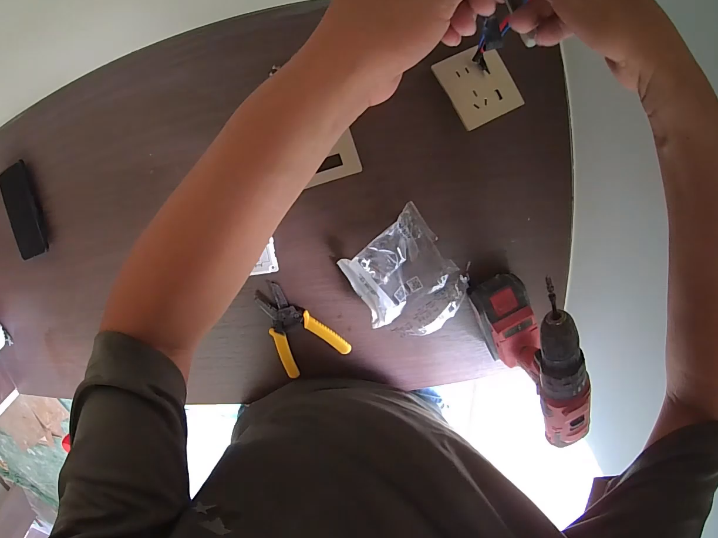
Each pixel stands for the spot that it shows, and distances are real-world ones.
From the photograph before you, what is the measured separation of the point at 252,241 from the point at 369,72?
0.120 metres

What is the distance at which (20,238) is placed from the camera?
392 millimetres

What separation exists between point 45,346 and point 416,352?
70.8cm

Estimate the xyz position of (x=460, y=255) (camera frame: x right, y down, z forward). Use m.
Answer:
(0.140, -0.019, 0.480)

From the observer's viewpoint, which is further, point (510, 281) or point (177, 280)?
point (510, 281)

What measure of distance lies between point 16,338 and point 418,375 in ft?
2.701

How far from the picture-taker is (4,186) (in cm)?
35.8

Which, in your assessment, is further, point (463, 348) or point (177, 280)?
point (463, 348)

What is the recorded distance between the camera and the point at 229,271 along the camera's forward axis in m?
0.217

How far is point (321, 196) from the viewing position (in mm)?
440

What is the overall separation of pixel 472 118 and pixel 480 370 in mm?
383

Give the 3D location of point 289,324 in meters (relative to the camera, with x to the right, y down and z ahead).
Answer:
(-0.097, 0.079, 0.499)

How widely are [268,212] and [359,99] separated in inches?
3.25

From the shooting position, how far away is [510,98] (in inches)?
14.49

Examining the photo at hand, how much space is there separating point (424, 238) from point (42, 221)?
0.578 m

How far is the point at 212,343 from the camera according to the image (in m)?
0.521

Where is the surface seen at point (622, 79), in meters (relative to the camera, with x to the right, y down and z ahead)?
(0.151, -0.104, 0.138)

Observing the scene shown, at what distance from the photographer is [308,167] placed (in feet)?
0.661

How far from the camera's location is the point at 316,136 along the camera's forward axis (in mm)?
180

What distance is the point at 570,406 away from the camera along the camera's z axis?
279 millimetres
